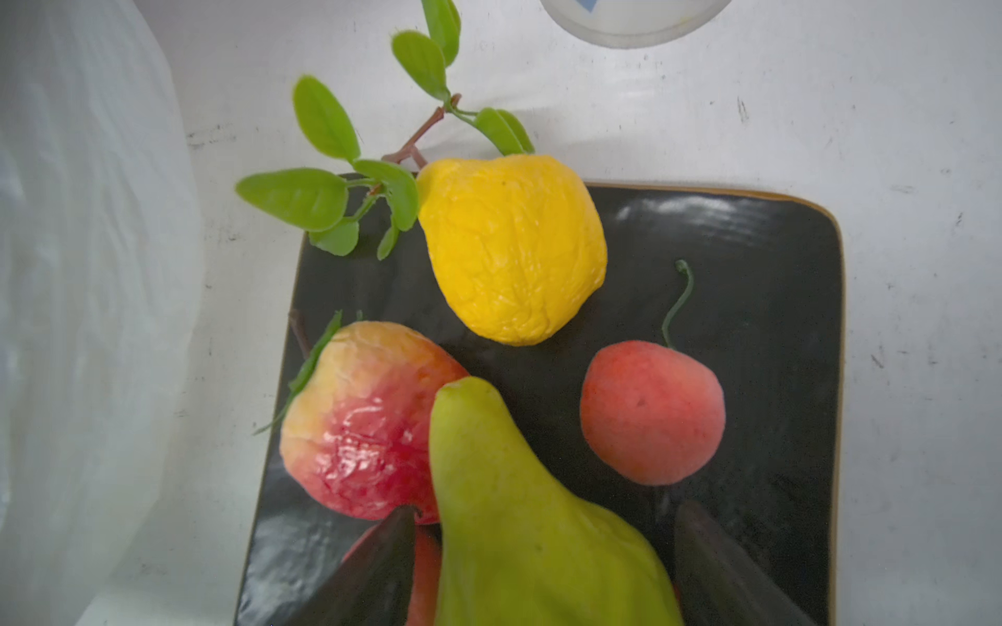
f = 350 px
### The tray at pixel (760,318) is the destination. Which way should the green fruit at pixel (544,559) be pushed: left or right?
right

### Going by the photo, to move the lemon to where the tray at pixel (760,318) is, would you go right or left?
right

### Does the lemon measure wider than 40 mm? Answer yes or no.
Yes.

